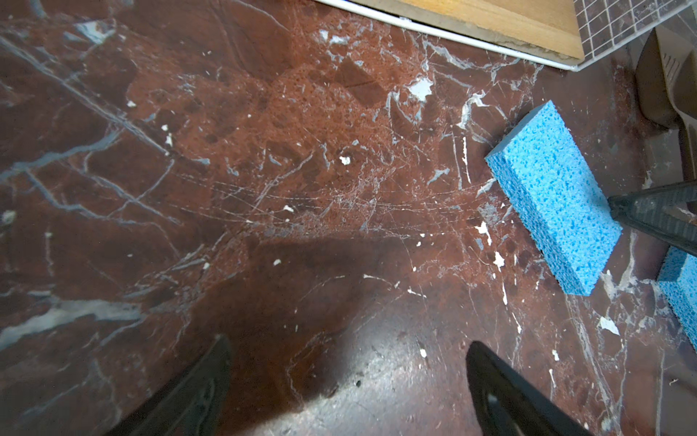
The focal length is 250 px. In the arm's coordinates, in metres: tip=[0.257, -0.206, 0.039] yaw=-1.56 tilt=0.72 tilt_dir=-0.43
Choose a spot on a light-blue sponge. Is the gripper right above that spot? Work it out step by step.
Light-blue sponge: pixel (538, 165)
Where the gripper would land: (321, 335)
Gap right in the picture ≈ 0.154 m
Gap up in the picture ≈ 0.098 m
Picture right, in the arm's axes = (cos(yaw), sin(yaw)) = (cos(-1.56), sin(-1.56)) = (0.011, -1.000)
Picture up, in the arm's axes = (-sin(yaw), cos(yaw)) = (1.000, 0.011)
Move = gap right · picture right + gap up · picture up = 0.154 · (0.011, -1.000) + 0.098 · (1.000, 0.011) = (0.100, -0.153) m
Target = tip + move = (0.257, -0.206) + (0.100, -0.153) = (0.357, -0.359) m
Distance to move = √(0.100² + (-0.153)²) = 0.183 m
Lined up (within 0.02 m)? 0.183 ≥ 0.02, so no
